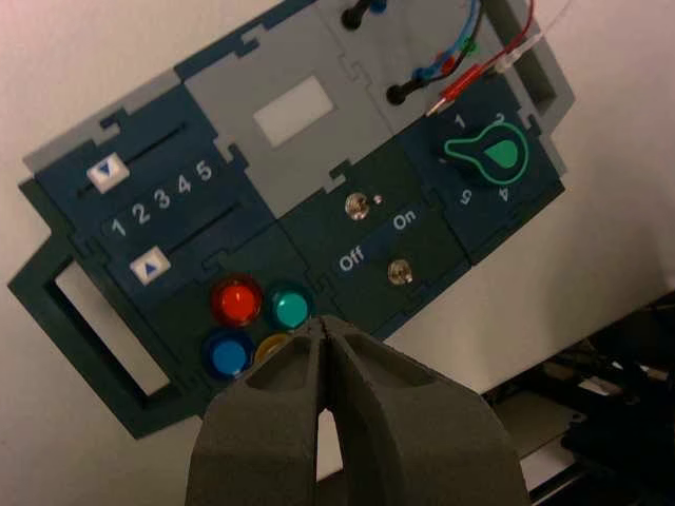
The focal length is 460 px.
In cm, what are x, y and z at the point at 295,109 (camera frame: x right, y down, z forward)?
(-2.7, -9.3, 29.4)

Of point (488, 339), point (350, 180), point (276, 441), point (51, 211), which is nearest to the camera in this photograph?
point (276, 441)

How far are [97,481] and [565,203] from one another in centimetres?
48.5

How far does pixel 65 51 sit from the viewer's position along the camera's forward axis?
1.010 ft

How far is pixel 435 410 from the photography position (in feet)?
0.270

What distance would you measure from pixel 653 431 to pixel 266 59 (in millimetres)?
541

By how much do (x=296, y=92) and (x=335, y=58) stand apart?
0.117ft

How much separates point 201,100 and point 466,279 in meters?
0.283

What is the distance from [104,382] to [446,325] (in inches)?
11.54

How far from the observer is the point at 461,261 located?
33.9 centimetres

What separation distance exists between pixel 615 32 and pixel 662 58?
67 millimetres

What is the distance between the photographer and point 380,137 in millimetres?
314

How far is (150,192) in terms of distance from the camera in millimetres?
265

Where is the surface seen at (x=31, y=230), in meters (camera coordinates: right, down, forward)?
(-0.230, -0.017, 0.321)

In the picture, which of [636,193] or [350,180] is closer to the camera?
[350,180]

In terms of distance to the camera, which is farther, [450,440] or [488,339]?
[488,339]

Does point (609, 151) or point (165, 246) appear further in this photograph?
point (609, 151)

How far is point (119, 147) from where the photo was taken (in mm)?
258

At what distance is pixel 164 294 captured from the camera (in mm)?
270

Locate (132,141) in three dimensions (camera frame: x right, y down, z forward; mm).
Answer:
(-122, -66, 261)

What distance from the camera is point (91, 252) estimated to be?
0.255 metres

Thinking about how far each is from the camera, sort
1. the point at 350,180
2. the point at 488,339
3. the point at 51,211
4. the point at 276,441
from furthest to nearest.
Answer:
1. the point at 488,339
2. the point at 350,180
3. the point at 51,211
4. the point at 276,441

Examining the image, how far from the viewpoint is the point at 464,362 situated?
0.441 meters
